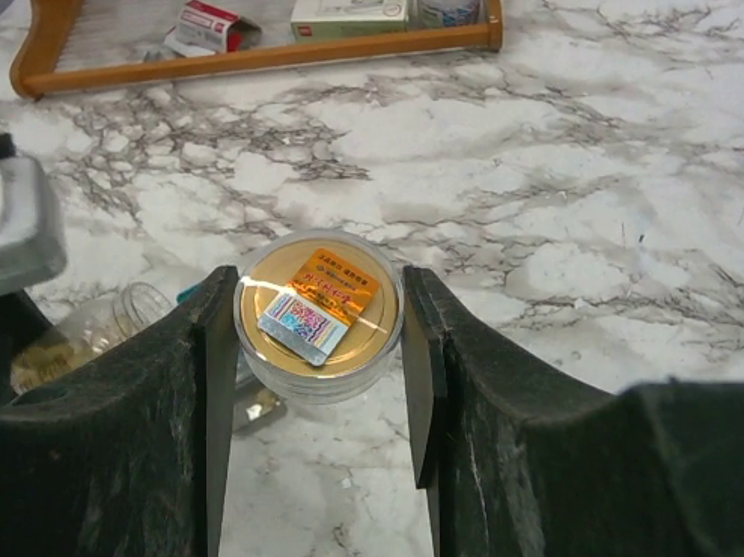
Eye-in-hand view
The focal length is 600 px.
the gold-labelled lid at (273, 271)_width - 1.4 inches
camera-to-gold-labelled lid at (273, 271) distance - 5.5 inches
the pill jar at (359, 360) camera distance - 5.0 inches
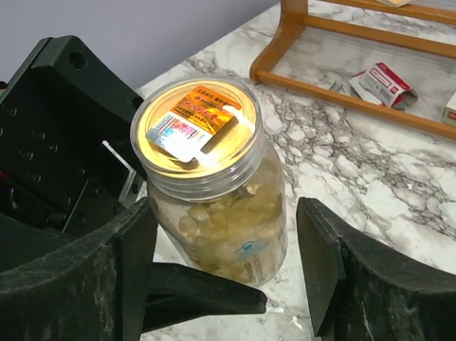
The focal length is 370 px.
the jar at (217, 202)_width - 1.8 inches
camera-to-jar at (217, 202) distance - 4.5 inches
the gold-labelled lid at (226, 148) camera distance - 4.1 inches
